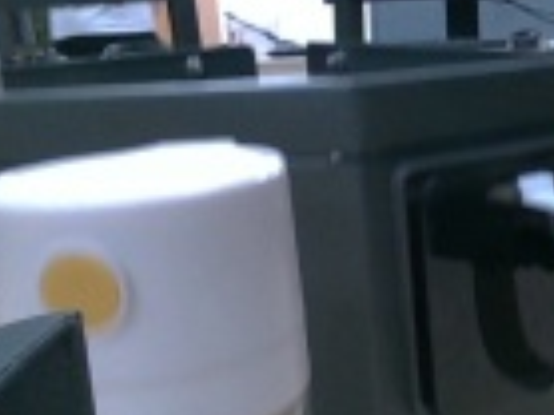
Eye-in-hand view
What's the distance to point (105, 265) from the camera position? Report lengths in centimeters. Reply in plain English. Close to 15.1 centimeters.
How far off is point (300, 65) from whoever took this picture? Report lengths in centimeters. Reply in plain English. Depth: 170.8 centimeters.
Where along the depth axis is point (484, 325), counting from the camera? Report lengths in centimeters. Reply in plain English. Its depth is about 24.0 centimeters.
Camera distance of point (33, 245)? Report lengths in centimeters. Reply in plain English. Its depth is about 15.4 centimeters.
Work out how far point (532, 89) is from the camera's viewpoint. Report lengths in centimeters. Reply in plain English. Depth: 24.9 centimeters.
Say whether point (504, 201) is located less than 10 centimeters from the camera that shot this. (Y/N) N.
